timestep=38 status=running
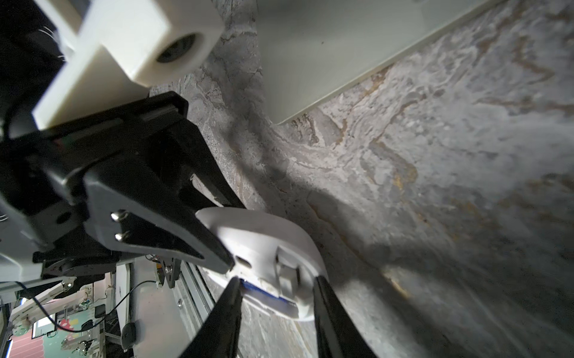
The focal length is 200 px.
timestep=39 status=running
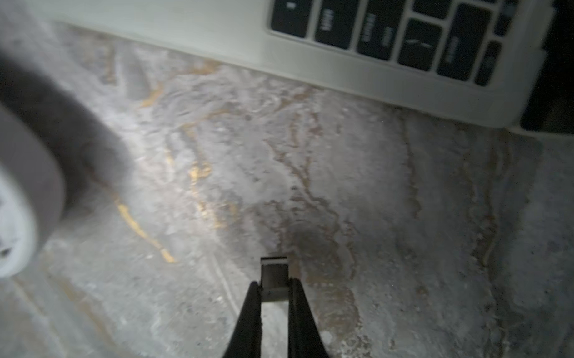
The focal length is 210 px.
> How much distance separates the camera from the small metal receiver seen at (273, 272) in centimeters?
9.2 cm.
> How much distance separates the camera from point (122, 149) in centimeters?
9.5 cm.
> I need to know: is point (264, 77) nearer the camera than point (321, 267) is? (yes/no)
Yes.
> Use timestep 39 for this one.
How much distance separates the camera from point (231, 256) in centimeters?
11.5 cm.
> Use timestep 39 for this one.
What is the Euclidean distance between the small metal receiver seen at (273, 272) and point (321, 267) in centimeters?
4.2 cm.
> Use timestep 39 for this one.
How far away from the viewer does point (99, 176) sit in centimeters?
9.6 cm.
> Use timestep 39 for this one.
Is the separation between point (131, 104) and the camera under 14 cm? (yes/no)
Yes.
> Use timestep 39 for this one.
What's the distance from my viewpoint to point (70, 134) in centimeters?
9.0 cm.
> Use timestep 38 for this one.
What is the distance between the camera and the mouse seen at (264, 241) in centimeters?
10.1 cm.
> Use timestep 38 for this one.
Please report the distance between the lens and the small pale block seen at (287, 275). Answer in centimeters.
9.9 cm.
